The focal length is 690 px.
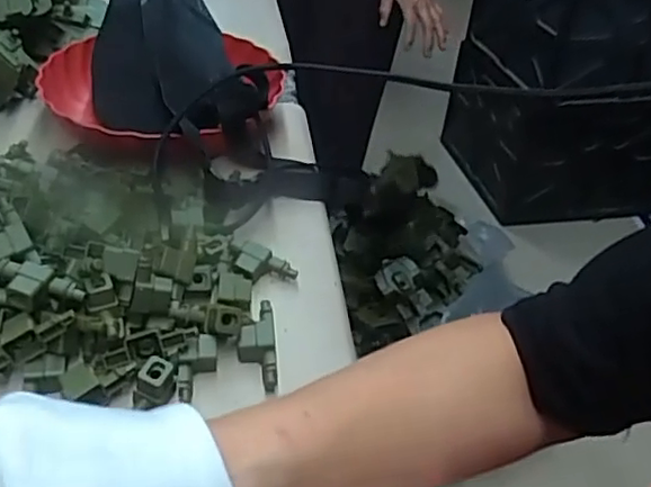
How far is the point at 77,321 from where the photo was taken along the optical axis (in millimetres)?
421

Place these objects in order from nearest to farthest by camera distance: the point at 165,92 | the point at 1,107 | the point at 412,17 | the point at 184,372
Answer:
the point at 184,372
the point at 165,92
the point at 1,107
the point at 412,17

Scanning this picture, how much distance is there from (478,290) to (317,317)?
812mm

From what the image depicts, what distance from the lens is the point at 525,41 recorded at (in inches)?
62.66

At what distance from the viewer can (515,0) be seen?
162.3cm

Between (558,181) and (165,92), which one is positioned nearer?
(165,92)

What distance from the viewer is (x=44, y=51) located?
736mm

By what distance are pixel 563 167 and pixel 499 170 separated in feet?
0.505

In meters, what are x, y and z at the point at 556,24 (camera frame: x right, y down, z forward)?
(0.485, -0.467, 1.459)

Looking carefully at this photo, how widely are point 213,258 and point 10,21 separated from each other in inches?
14.68

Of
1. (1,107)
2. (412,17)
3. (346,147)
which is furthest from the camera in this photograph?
(346,147)

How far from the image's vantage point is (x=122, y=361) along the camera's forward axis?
1.422 feet

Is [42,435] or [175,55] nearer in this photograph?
[42,435]

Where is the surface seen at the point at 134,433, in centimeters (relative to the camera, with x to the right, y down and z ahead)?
(-6.3, 6.1, 22.5)

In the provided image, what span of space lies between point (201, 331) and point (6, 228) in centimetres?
14.9

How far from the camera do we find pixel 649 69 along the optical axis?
155.1 centimetres

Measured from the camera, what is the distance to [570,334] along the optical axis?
1.117 feet

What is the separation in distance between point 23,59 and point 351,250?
71.1cm

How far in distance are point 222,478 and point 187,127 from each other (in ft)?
1.312

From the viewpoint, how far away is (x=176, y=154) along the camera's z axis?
585 millimetres

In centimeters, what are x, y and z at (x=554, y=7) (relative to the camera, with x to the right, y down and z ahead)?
(48.5, -50.7, 146.8)

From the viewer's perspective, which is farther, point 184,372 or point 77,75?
point 77,75

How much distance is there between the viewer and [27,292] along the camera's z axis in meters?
0.418
